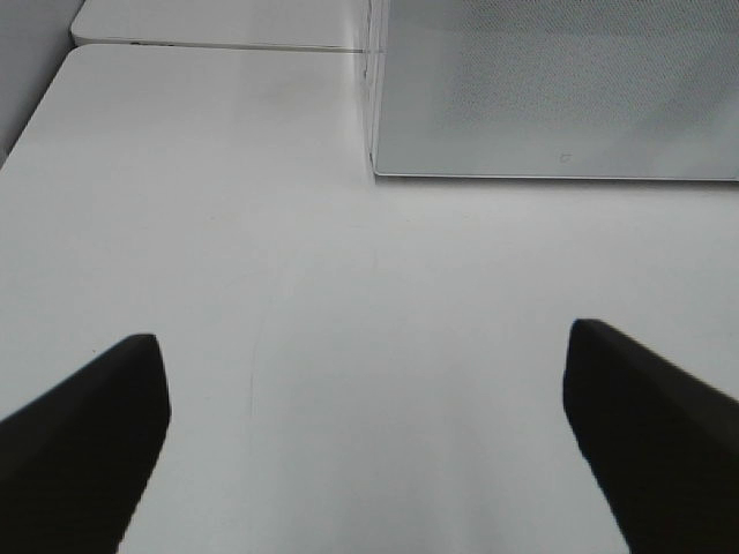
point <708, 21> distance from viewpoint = 16.8 in
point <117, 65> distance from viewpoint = 25.9 in
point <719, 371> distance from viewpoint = 16.4 in
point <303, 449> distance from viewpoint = 14.4 in
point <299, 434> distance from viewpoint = 14.7 in
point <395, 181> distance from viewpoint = 21.3 in
